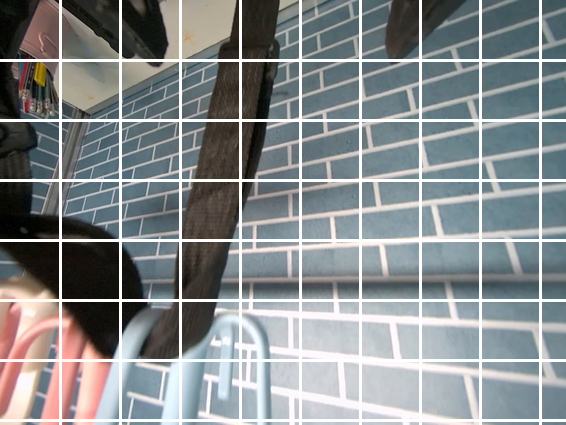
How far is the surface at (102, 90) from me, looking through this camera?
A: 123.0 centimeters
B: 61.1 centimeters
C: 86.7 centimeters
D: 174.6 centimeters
B: 61.1 centimeters
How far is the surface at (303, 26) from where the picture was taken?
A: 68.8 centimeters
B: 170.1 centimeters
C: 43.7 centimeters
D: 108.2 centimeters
C: 43.7 centimeters
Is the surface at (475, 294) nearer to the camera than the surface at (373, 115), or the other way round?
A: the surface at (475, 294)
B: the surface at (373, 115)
A: the surface at (475, 294)
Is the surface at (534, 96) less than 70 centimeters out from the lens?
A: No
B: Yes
B: Yes
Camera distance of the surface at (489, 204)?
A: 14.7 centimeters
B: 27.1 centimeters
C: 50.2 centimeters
B: 27.1 centimeters
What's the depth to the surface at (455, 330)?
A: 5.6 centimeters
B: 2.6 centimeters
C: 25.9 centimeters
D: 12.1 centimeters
C: 25.9 centimeters
